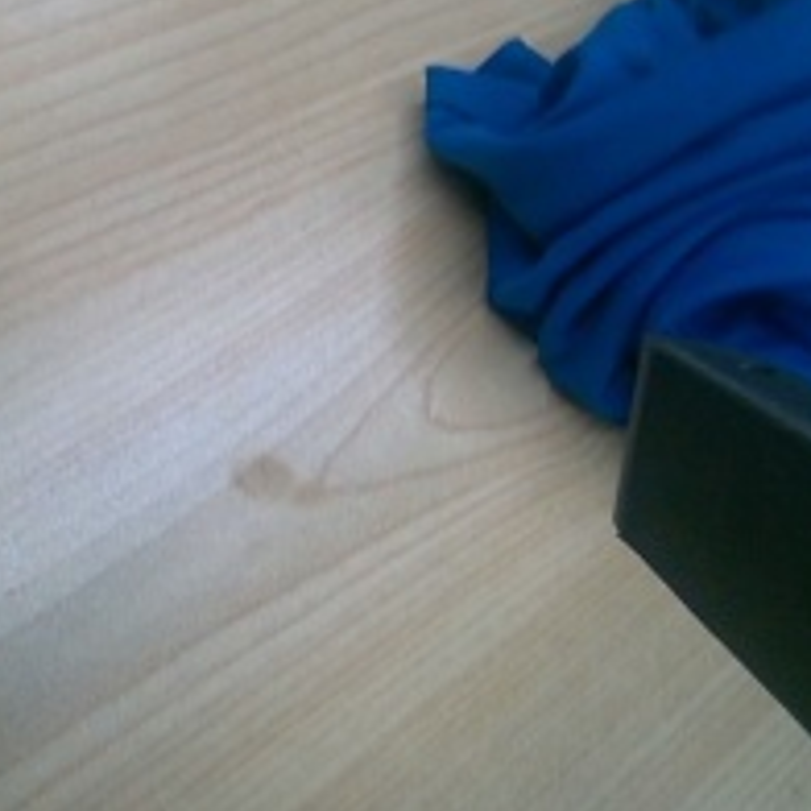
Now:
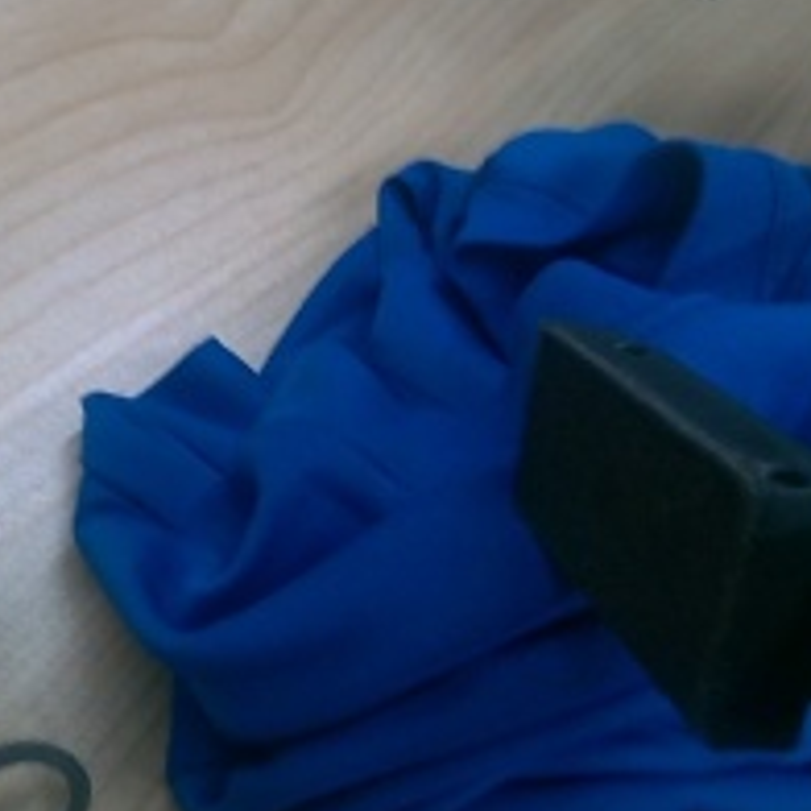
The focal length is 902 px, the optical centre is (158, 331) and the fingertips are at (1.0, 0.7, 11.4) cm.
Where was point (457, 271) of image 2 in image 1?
[710, 2]
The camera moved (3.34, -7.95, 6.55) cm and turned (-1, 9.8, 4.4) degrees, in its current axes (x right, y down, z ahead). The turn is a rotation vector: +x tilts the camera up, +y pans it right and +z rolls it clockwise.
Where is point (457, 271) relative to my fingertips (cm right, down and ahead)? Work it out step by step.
In image 1: (710, 2)
Lens distortion: small
Corrected for the turn = (710, 2) rotated by (1, -9.8, -4.4) degrees = (495, -21)
Parallax in y = -21 - 271 = -292 px
Pixels from centre = -21 - 331 = -352 px
Depth = (focal length * move down - pixels from centre * move ahead) / parallax = (902 * (-7.95) - (-352) * 6.55) / (-292) = (-7170.9 - (-2305.6)) / (-292) = -4865.3 / (-292) = 16.7 cm
Right of the camera = (x - centre x) * depth / focal length = (457 - 158) * 16.7 / 902 = 5.5 cm
Down from the camera = (y - centre y) * depth / focal length = (271 - 331) * 16.7 / 902 = -1.1 cm
Offset = (right, down, depth) - fingertips = (5.5, -1.1, 16.7) - (1.0, 0.7, 11.4) = (4.5, -1.8, 5.3) cm
Would the fingertips close on that exact spot? no
